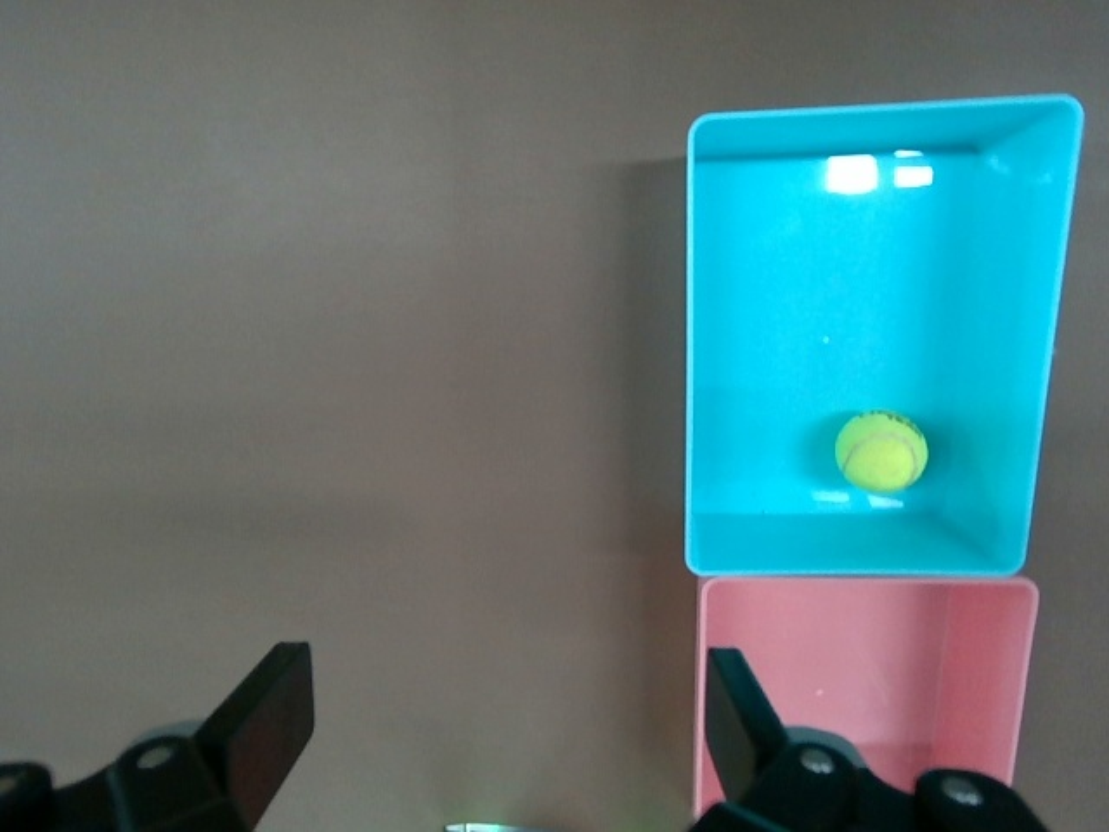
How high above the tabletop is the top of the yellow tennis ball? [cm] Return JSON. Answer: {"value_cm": 5.5}
